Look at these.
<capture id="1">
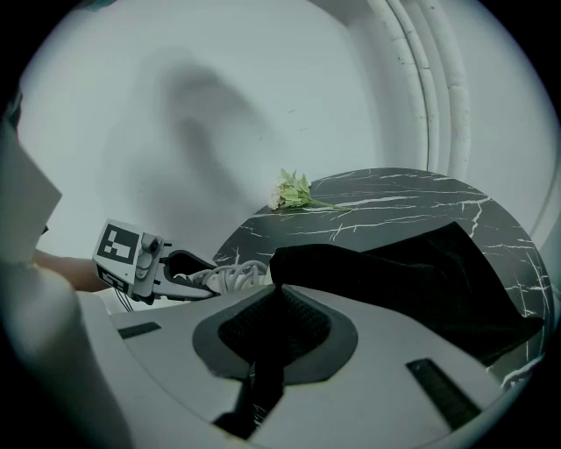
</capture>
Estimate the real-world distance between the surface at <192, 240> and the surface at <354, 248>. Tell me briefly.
Roughly 472 mm in a straight line.
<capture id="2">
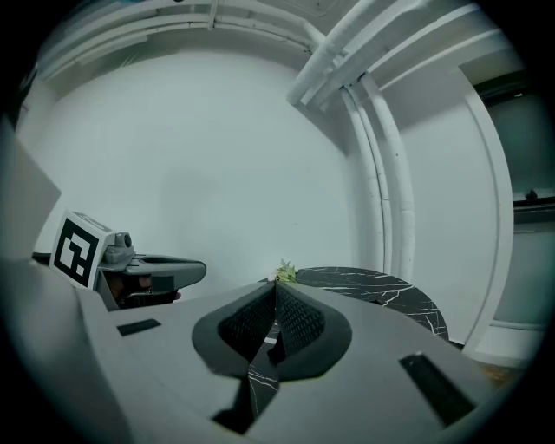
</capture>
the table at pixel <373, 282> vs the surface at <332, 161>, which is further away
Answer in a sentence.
The surface at <332, 161> is further away.
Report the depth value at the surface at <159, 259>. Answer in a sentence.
It's 154 mm away.
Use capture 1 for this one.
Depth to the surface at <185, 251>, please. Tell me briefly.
Looks like 206 mm.
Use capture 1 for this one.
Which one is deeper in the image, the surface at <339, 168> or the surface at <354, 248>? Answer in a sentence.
The surface at <339, 168> is further.
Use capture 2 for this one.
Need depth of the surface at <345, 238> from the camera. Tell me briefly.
Around 970 mm.
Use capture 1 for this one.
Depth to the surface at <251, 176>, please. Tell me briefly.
Approximately 436 mm.
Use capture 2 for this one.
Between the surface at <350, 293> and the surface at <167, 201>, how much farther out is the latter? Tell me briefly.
Around 69 mm, I think.
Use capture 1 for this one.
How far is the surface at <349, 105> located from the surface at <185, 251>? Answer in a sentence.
It's about 834 mm.
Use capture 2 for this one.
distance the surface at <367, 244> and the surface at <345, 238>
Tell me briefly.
~202 mm
